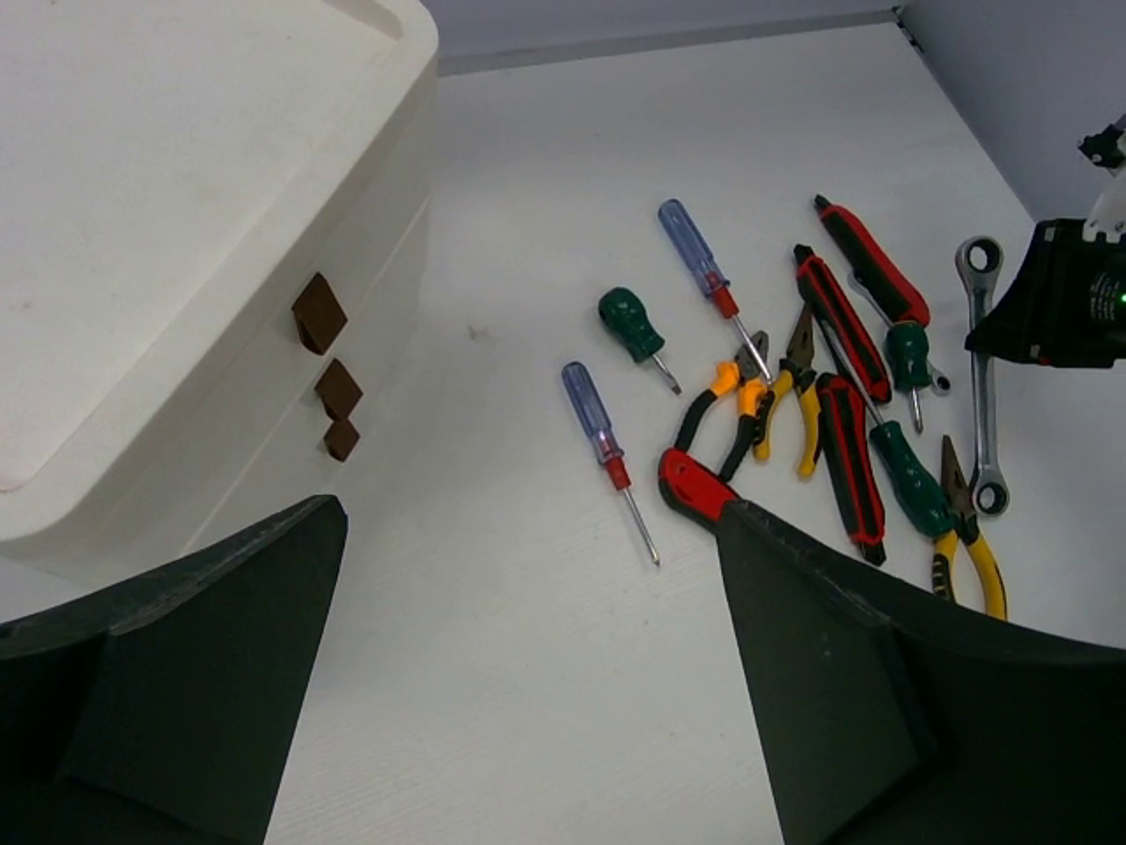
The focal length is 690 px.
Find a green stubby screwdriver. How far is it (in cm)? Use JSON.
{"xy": [623, 315], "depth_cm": 52.8}
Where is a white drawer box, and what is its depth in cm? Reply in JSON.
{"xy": [166, 374], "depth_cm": 22.1}
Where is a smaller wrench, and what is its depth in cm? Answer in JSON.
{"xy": [979, 259], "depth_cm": 59.1}
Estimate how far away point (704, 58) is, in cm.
69.3
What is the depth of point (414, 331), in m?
0.510
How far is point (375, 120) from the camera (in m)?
0.273
